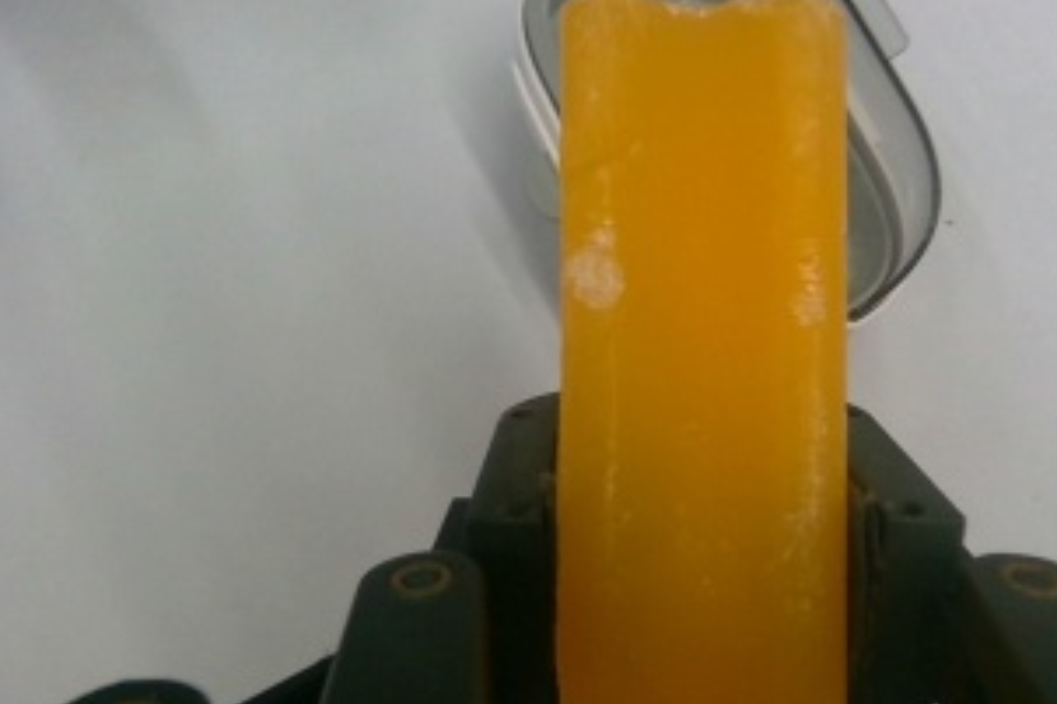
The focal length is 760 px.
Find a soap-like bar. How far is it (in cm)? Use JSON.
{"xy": [701, 509], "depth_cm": 7.8}
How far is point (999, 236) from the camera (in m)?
0.250
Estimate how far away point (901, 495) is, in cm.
7.9
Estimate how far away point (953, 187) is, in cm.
25.3
